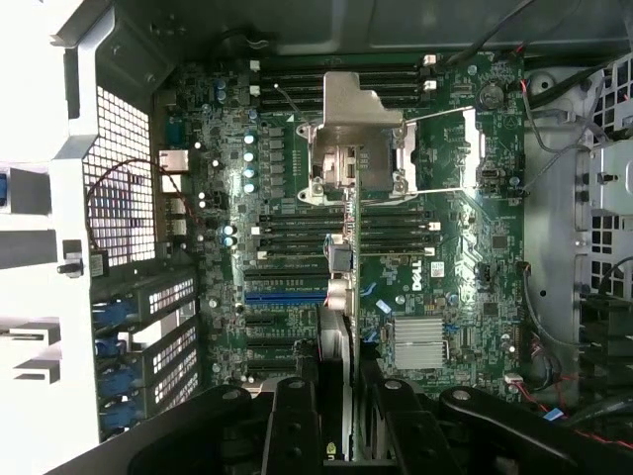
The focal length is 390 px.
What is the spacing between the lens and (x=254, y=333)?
0.339 metres

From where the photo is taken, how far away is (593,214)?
0.869ft

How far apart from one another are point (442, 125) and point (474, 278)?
13.2cm

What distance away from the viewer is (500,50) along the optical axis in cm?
31.9

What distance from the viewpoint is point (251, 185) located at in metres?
0.324

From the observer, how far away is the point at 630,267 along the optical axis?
0.290 m

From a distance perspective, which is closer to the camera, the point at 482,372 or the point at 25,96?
the point at 482,372

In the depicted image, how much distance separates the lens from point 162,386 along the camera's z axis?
0.260 metres

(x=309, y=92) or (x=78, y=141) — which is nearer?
(x=78, y=141)

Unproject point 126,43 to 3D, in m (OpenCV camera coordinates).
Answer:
(-0.109, -0.115, 0.222)

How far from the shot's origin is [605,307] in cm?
26.4

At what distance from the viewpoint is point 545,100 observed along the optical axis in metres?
0.329

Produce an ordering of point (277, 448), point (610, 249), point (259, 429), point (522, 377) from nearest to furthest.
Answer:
point (277, 448) < point (259, 429) < point (610, 249) < point (522, 377)

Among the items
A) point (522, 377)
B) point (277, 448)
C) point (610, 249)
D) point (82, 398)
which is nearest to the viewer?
point (277, 448)

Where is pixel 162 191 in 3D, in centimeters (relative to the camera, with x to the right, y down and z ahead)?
(-12.1, -4.0, 30.7)

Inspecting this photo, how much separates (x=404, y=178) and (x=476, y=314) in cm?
13.1

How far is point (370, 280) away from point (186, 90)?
22.5cm

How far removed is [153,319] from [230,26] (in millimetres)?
215

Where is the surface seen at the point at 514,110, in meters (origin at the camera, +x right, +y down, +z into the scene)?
(0.166, -0.110, 0.321)

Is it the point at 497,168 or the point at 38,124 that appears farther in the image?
the point at 38,124

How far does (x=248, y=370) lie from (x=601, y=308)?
0.893 ft

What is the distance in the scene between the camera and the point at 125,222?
25.3 centimetres

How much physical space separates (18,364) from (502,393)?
432 mm
